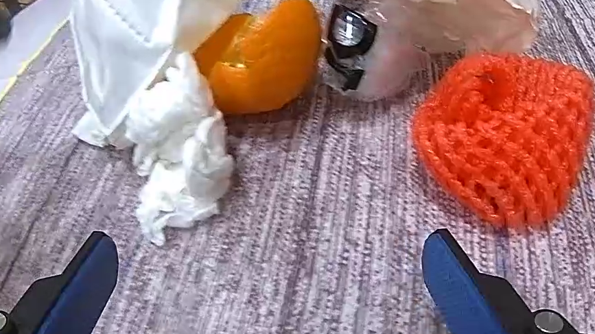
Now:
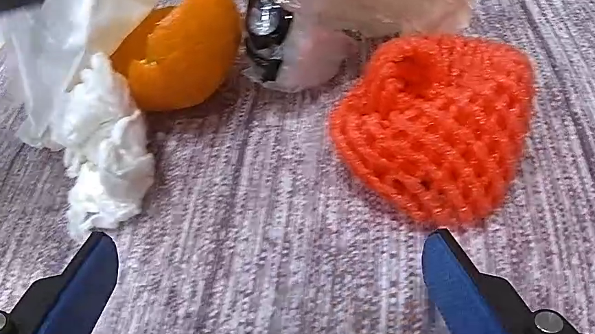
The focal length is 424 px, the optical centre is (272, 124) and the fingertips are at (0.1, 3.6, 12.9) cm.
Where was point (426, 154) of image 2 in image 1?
[506, 160]
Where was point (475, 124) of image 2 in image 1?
[549, 134]
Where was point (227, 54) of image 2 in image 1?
[310, 62]
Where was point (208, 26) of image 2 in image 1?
[296, 34]
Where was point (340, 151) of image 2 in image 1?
[424, 156]
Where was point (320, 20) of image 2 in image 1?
[399, 34]
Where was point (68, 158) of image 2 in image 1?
[140, 156]
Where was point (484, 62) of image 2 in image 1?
[549, 80]
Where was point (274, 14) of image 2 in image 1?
[359, 25]
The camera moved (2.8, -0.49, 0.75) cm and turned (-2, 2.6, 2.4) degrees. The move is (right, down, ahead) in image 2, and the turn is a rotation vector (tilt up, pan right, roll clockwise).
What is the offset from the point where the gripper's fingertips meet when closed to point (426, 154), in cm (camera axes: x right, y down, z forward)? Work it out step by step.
Same point in image 1: (506, 160)
Lens distortion: too large to triangulate
Depth ≈ 13.1 cm
Right of the camera ≈ 5.0 cm
Down from the camera ≈ 1.0 cm
Offset = (right, down, depth) - fingertips = (5.0, 1.0, 13.1) - (0.1, 3.6, 12.9) = (4.9, -2.6, 0.2) cm
Between the fingers? no
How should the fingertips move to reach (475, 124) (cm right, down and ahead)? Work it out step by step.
Same point in image 1: (549, 134)
Lens distortion: too large to triangulate
Depth ≈ 12.5 cm
Right of the camera ≈ 6.5 cm
Down from the camera ≈ 0.0 cm
Offset = (right, down, depth) - fingertips = (6.5, 0.0, 12.5) - (0.1, 3.6, 12.9) = (6.4, -3.6, -0.4) cm
Between the fingers? no
